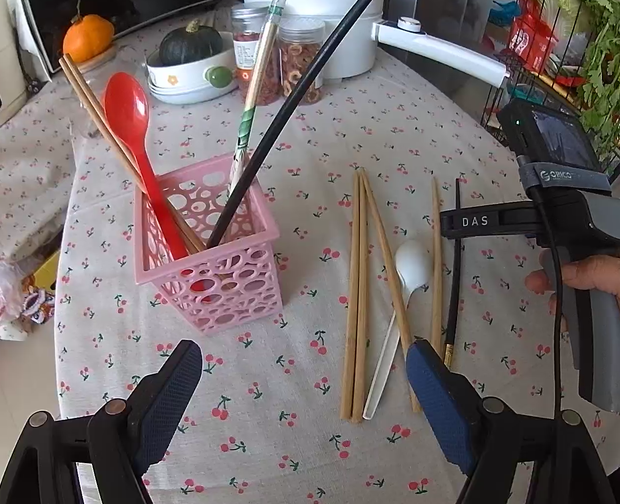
1. Give me the depth of the pink basket at (212, 251). Use inches.
~5.6 inches
2. What's the z-distance of the surface at (270, 166) from the camera in inches?
~12.7 inches
3. Need to know if the red spoon at (133, 128) is further from the camera than the surface at (284, 167). Return a boolean.
false
4. Looking at this photo, what's the depth of the white spoon at (406, 276) in inches?
~9.4 inches
